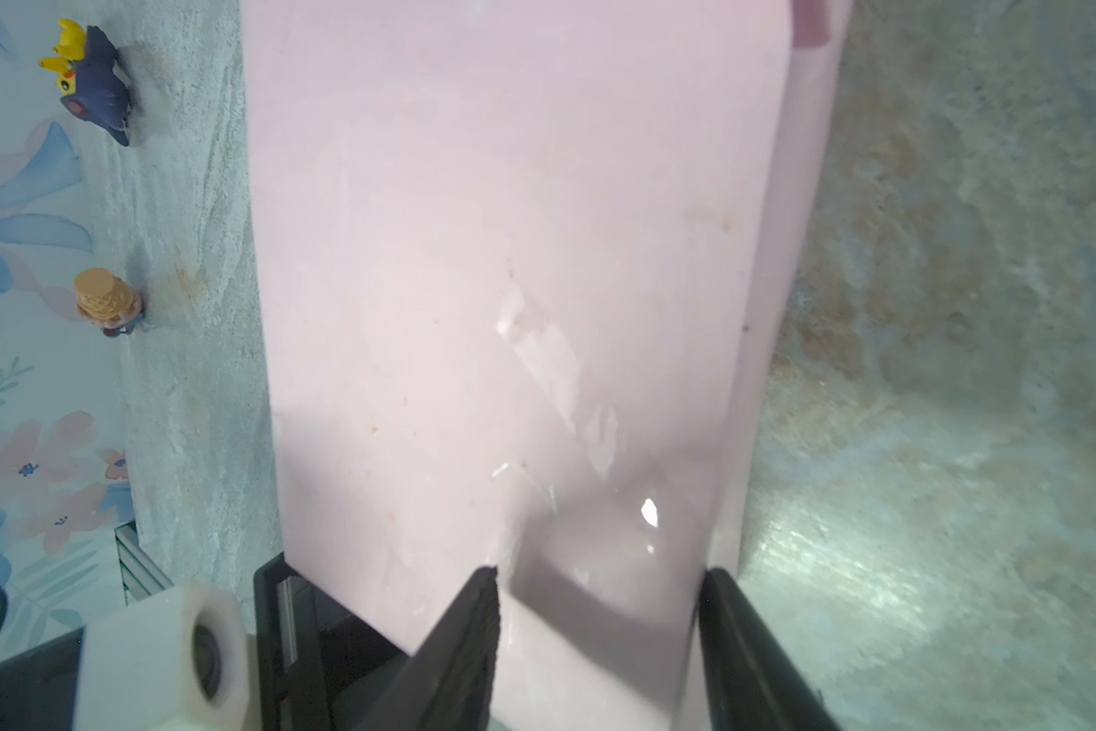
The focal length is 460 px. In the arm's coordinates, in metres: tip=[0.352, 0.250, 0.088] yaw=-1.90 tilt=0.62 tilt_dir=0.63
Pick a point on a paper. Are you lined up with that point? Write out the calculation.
Paper: pixel (510, 208)
Where the gripper would land if lowered vertically: (602, 585)
Offset right in the image ~ -0.011 m
Offset up in the image ~ 0.072 m
Image right, in the arm's axes = (cos(yaw), sin(yaw)) = (cos(-1.90), sin(-1.90)) = (-0.323, -0.946)
Image up, in the arm's axes = (-sin(yaw), cos(yaw)) = (0.946, -0.323)
Move = offset right * image right + offset up * image up = -0.011 * (-0.323, -0.946) + 0.072 * (0.946, -0.323) = (0.072, -0.013) m
New position = tip + move = (0.352, 0.250) + (0.072, -0.013) = (0.424, 0.237) m
Length of the move = sqrt(0.072**2 + (-0.013)**2) = 0.073 m
Lined up (within 0.02 m)? 0.073 >= 0.02, so no
